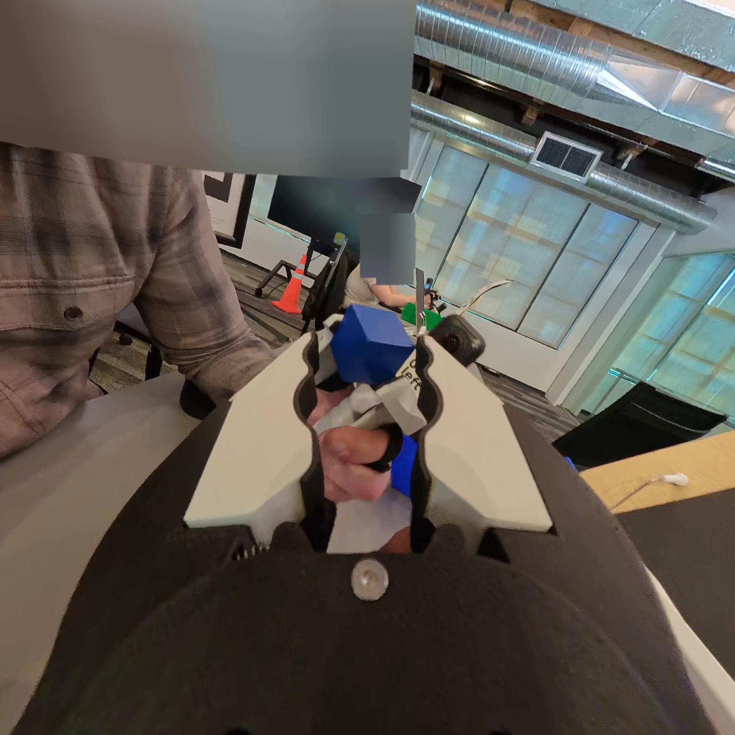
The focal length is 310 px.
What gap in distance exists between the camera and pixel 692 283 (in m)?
4.069

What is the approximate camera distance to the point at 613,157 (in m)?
3.847

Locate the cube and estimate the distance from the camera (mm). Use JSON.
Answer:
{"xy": [372, 344], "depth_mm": 122}

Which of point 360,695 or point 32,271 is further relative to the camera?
point 32,271

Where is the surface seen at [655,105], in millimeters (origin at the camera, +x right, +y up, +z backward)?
(2181, 1978, -2332)

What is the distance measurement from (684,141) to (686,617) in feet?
12.769

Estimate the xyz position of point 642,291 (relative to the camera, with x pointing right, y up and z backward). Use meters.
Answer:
(3.747, 1.035, -4.201)

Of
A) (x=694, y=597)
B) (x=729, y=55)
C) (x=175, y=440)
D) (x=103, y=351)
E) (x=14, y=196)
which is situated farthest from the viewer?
(x=729, y=55)

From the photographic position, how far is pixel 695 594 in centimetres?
18.1

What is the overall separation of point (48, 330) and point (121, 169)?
0.154 metres

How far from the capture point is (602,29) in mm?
2465

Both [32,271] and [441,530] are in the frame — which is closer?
[441,530]

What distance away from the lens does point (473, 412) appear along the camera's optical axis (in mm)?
89

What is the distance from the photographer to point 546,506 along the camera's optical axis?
0.214 feet

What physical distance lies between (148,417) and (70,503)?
13.7cm

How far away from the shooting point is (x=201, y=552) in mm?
56

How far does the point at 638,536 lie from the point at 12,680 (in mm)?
403

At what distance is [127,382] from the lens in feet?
5.088
